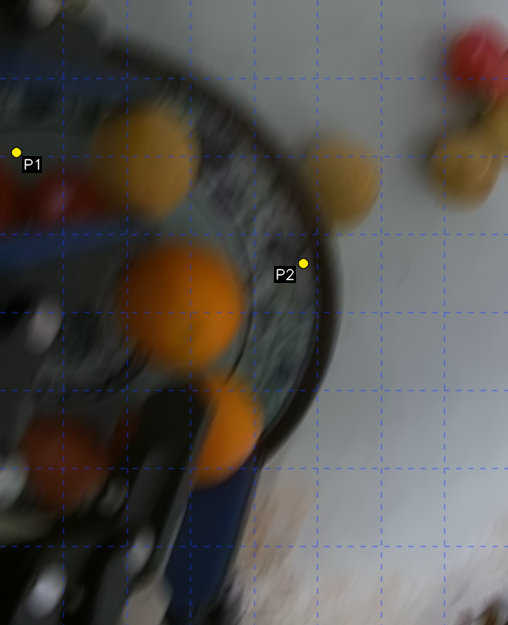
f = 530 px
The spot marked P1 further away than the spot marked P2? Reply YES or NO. NO.
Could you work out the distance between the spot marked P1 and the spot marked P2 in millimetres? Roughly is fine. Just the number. 91
